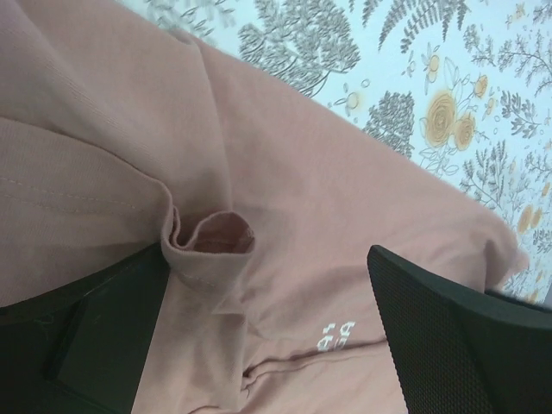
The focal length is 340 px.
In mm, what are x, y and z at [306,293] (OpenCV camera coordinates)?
(23, 51, 206)

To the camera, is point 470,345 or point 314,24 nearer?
point 470,345

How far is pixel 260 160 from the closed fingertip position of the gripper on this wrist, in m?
0.044

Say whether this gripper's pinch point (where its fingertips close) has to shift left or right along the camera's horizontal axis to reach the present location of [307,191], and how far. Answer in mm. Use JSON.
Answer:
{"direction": "right", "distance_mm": 22}

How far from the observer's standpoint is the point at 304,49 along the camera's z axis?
167 mm

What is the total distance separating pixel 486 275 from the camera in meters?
0.347

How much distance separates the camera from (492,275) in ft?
1.152

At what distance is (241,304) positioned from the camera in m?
0.177

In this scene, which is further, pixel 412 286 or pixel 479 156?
pixel 479 156

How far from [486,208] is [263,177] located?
0.245 m

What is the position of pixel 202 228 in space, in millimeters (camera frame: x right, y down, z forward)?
(-29, 8, 148)

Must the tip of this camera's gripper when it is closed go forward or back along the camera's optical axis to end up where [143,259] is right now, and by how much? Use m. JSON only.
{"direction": "back", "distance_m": 0.028}

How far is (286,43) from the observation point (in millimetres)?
160

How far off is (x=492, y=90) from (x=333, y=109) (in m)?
0.186

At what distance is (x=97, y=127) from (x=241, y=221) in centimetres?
7.0

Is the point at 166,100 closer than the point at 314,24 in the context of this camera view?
Yes

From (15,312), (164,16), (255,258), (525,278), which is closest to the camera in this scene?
(15,312)

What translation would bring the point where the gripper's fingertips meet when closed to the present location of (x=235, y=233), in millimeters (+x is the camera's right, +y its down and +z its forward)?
(-14, -7, 8)

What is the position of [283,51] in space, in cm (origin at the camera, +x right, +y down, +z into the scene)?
(0.7, -7.5, 16.0)

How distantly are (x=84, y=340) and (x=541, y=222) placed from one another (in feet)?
1.816

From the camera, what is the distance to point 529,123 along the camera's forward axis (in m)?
0.342

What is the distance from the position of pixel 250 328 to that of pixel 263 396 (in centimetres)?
5.8

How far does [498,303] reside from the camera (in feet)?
0.272

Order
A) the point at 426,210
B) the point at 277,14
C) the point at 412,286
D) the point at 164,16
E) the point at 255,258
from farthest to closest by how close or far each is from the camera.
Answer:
the point at 426,210 > the point at 255,258 > the point at 277,14 > the point at 164,16 > the point at 412,286

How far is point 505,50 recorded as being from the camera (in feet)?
0.907

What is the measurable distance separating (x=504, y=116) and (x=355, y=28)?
212 millimetres

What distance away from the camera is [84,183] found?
12.0 centimetres
